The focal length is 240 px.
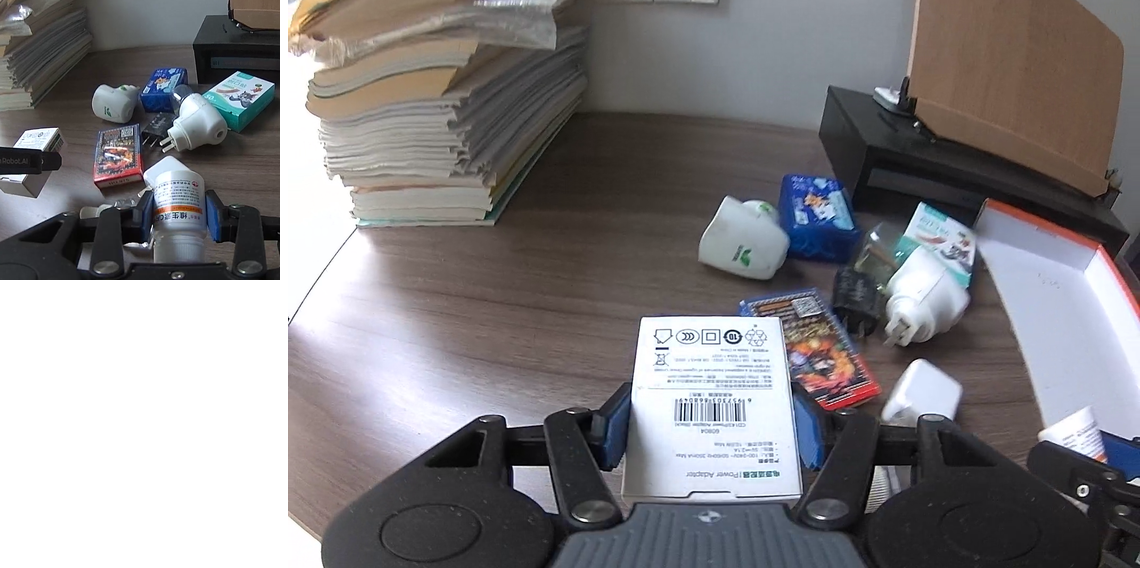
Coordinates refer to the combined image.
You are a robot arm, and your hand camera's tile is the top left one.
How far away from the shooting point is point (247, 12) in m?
0.349

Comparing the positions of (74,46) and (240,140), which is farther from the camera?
(74,46)

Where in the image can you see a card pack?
(117, 155)

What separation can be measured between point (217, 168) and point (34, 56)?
44.1 cm

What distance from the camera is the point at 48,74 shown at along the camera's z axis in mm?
524

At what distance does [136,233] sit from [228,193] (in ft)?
0.567

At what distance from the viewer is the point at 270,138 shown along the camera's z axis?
281 millimetres

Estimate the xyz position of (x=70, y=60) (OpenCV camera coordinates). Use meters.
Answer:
(-0.189, -0.205, 0.605)

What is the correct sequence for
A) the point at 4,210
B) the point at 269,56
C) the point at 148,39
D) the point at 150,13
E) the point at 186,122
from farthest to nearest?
1. the point at 148,39
2. the point at 150,13
3. the point at 269,56
4. the point at 4,210
5. the point at 186,122

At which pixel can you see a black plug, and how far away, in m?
[155,132], 0.308 m

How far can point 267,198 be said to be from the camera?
0.727ft

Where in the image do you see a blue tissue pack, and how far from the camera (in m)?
(165,89), 0.362 m

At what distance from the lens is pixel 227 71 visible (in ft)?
1.402

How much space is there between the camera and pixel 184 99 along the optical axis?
30.0cm

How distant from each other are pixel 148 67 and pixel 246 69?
0.674 feet

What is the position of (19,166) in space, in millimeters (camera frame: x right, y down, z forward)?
(-89, 19, 163)

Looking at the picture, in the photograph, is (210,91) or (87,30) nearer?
(210,91)

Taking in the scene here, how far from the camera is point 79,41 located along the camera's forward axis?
614 millimetres

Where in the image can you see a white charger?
(114, 104)

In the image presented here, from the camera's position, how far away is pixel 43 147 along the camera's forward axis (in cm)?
23.4

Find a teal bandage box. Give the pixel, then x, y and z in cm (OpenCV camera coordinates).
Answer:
(242,99), at (13.6, -5.4, 30.3)

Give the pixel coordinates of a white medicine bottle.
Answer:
(179, 203)

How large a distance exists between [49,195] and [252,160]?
0.851 ft
